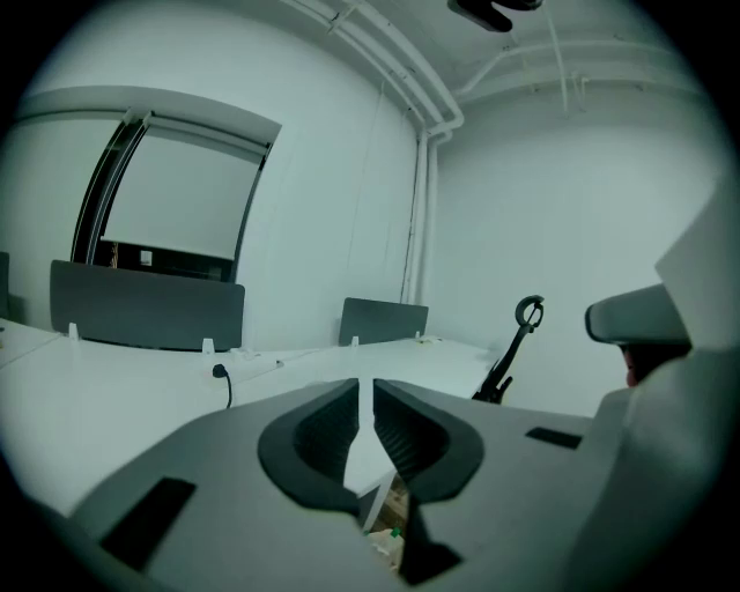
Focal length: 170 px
Need to know the nearer one: the spot at column 427, row 273 or the spot at column 276, row 359. the spot at column 276, row 359
Need to know the nearer one: the spot at column 406, row 378 or the spot at column 511, row 298. the spot at column 406, row 378
Need to know the nearer one: the spot at column 353, row 254 or the spot at column 485, row 197. the spot at column 353, row 254
Looking at this photo, what's the depth of the spot at column 392, row 339? Answer in centimeters. about 110.5 cm
Can you estimate how far the spot at column 406, row 378 is from the spot at column 276, row 359? Answer in centimeters. about 48.1 cm
